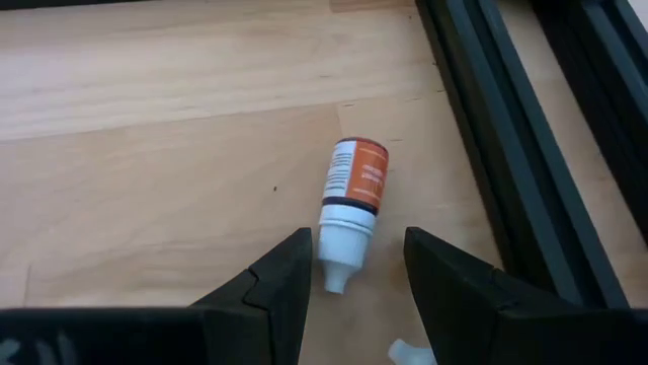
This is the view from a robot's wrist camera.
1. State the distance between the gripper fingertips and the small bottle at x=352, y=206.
0.014 meters
